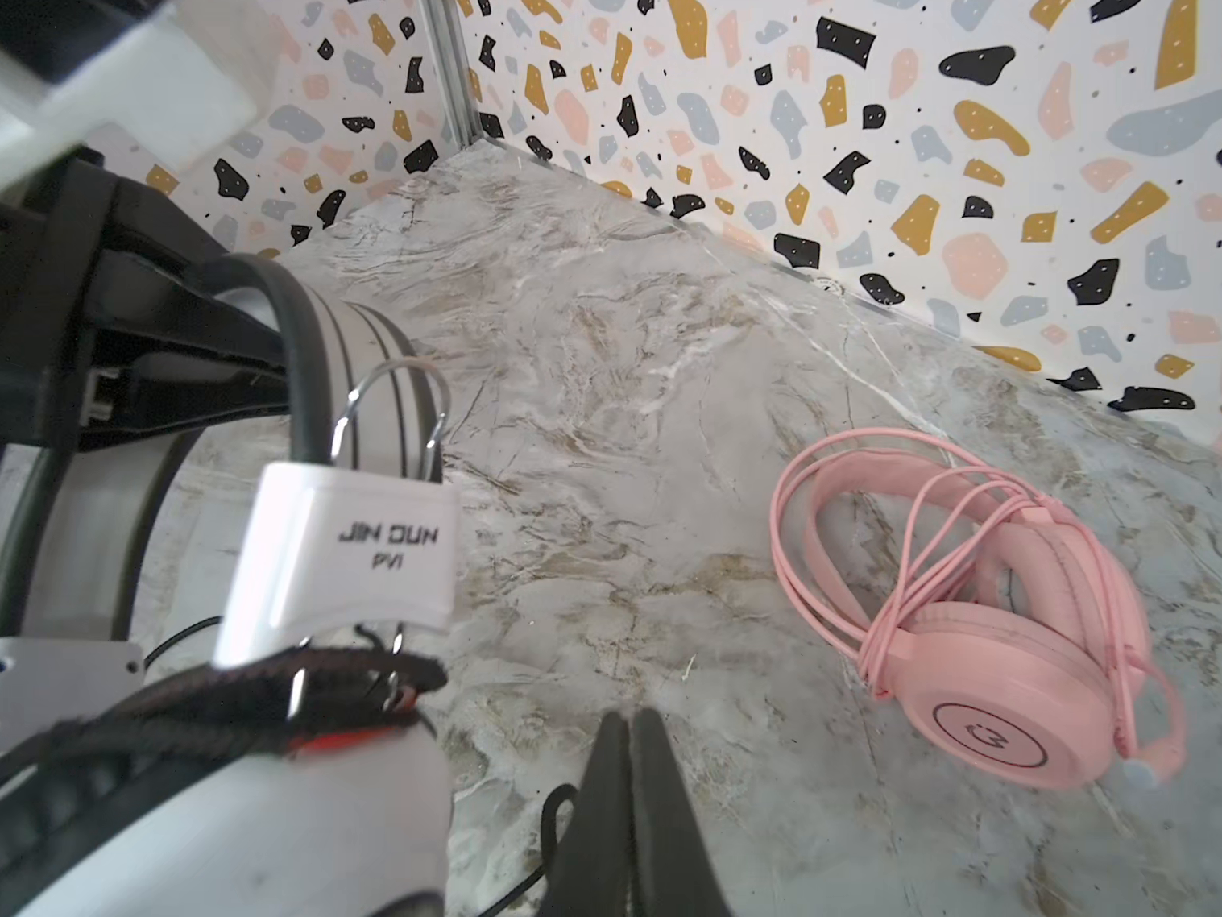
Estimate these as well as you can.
### Imagine a barrier running down the left edge of the frame. Which would be nearer to it sideways, the white tag at pixel x=350, y=536 or the pink headphones?
the white tag

### If they were exactly equal in size, which would fill more of the frame: the white tag at pixel x=350, y=536 or the pink headphones?
the white tag

### If you subtract the horizontal image position of the white tag at pixel x=350, y=536 from that of the pink headphones, measured from the left edge, is the result positive?
yes

### Would `dist(the pink headphones) > dist(the white tag at pixel x=350, y=536)` evaluate to true, with dist measured from the camera?
yes

